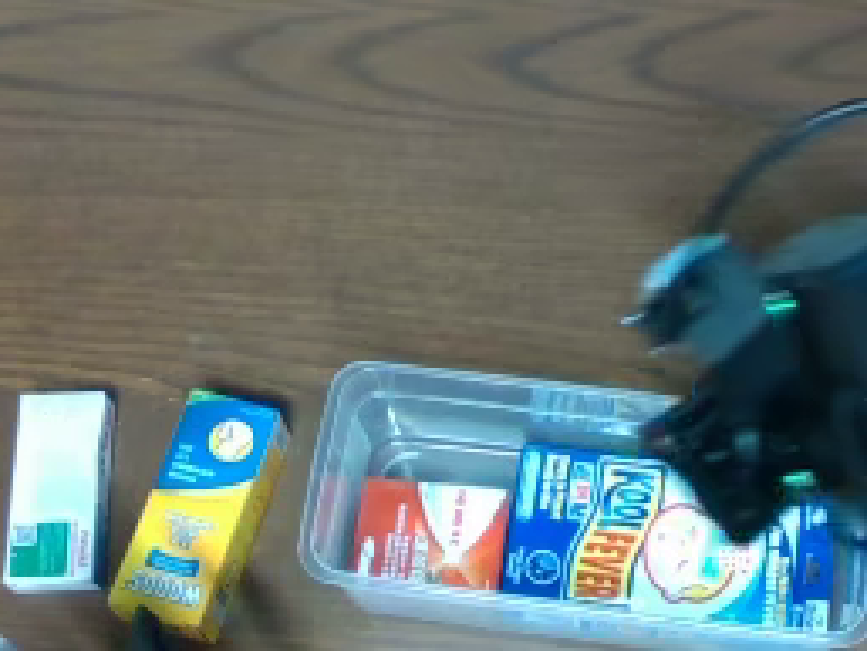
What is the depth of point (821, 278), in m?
0.596
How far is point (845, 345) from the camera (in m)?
0.606
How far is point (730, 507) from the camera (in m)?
0.706
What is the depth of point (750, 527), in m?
0.713
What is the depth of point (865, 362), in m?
0.605
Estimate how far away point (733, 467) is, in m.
0.704
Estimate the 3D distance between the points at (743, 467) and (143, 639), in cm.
29.9
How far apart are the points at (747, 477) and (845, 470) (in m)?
0.070
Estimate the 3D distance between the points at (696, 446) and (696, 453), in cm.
0.3
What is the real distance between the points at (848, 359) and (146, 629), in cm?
36.6
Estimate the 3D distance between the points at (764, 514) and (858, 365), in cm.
12.6
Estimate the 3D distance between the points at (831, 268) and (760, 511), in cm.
15.6
